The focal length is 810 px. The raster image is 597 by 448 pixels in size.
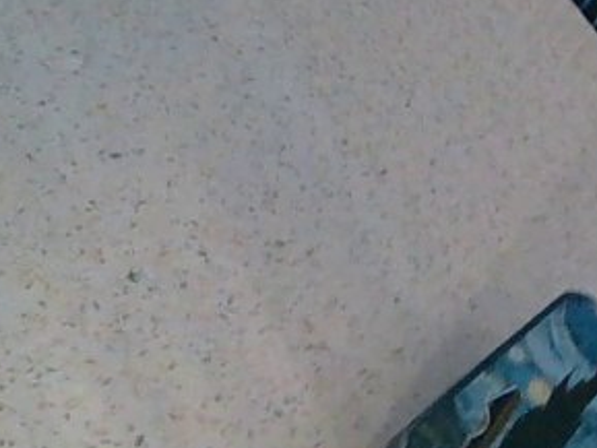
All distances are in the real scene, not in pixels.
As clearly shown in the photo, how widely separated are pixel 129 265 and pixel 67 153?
0.062m

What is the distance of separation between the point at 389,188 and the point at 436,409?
18.1 cm

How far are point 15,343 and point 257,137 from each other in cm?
16.4

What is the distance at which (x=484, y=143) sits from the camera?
1.596 feet

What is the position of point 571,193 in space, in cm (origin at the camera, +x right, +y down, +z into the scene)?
(16.9, -1.9, 49.0)

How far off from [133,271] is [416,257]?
14.5 centimetres

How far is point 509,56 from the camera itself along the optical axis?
0.549 m

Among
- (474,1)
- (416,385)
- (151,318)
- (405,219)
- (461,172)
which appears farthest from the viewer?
(474,1)

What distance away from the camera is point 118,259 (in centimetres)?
35.0

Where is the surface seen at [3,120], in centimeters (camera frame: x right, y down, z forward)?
(-13.0, -4.5, 37.0)

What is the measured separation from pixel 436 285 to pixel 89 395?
18.0 cm

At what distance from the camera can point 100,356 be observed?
32.3 cm

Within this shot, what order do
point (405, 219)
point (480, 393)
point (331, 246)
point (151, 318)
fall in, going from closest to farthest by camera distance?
point (480, 393), point (151, 318), point (331, 246), point (405, 219)

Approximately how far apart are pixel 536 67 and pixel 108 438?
0.392 meters

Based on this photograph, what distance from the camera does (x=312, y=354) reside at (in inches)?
14.07

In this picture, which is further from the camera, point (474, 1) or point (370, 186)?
point (474, 1)

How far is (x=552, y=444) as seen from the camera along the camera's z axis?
28.2 centimetres

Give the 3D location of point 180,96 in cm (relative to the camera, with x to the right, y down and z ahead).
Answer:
(-5.9, -6.4, 41.7)

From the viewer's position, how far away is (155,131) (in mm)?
399

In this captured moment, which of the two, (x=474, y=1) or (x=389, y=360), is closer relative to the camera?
(x=389, y=360)

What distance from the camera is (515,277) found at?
430 mm

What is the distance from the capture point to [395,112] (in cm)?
47.1

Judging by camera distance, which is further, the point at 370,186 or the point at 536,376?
the point at 370,186
